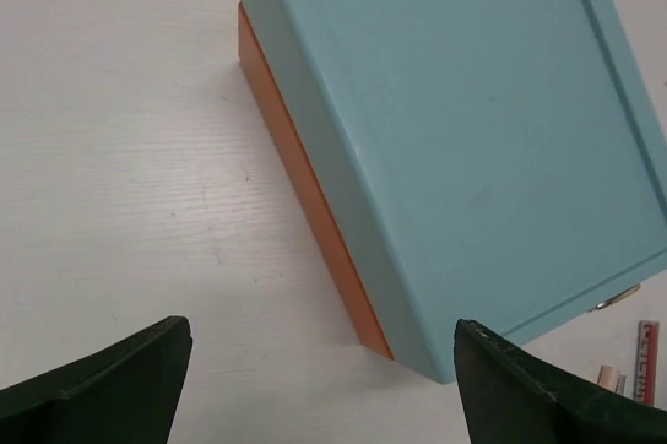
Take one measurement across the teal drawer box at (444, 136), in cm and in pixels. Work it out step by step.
True span ≈ 17.6 cm
Opposite edges: (320, 189), (633, 58)
Span in pixels = √((633 − 320)² + (189 − 58)²) = 339 px
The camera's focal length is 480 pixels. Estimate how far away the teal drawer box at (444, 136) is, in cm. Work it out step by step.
Distance = focal length × true span ÷ span in pixels = 480 × 17.6 ÷ 339 = 24.9 cm
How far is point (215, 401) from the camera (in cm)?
34.1
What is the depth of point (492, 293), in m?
0.226
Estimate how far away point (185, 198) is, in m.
0.339
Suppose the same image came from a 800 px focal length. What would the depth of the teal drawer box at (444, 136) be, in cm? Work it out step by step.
Distance = focal length × true span ÷ span in pixels = 800 × 17.6 ÷ 339 = 41.5 cm
